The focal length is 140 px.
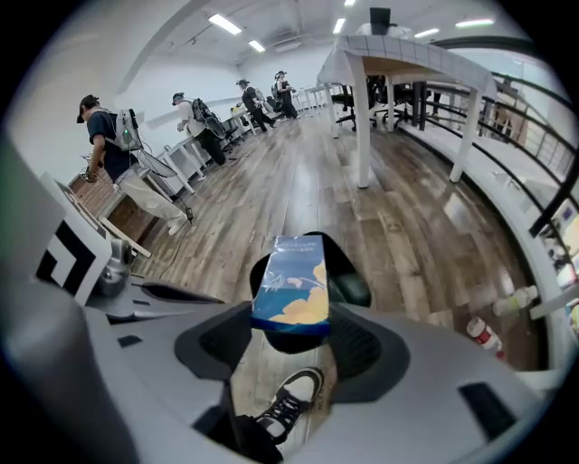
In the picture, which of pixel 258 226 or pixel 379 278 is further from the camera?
pixel 258 226

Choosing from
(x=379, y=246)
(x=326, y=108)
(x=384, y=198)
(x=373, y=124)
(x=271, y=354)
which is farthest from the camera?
(x=326, y=108)

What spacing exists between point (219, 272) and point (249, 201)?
1.889ft

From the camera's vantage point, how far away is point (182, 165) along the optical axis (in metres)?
2.056

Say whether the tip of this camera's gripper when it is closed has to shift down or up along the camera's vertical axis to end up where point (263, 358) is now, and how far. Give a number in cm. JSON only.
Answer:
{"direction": "down", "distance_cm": 38.4}

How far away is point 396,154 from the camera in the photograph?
2.841 ft

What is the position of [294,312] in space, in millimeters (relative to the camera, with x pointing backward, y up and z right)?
(-88, -55, 3)

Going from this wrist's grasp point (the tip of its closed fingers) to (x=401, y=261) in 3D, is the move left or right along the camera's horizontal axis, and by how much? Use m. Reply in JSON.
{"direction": "right", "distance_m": 0.431}

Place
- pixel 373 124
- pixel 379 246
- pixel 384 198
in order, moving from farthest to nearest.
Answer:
pixel 373 124
pixel 384 198
pixel 379 246

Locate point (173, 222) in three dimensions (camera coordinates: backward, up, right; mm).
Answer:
(-1141, 119, -1200)

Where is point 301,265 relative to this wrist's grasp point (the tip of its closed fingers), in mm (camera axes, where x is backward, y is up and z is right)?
(-6, 26, 16)

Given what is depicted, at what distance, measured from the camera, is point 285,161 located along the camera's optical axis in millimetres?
1291

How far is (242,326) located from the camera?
0.250 feet

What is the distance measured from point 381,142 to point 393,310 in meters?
1.445

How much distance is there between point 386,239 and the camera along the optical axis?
510mm

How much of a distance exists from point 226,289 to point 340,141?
5.451ft

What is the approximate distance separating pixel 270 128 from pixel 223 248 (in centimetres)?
372.8

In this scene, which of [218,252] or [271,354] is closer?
[271,354]

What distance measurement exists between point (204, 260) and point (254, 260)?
0.389m

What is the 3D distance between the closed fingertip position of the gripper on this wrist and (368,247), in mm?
526

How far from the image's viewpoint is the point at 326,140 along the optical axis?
1372mm

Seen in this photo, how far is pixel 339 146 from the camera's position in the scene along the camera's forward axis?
1188 millimetres

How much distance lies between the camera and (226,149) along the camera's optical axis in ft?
9.224

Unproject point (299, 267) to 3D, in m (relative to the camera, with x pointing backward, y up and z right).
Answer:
(-0.112, -0.028, 0.008)

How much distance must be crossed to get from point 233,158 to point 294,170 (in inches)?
64.77

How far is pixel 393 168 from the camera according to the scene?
0.773 m
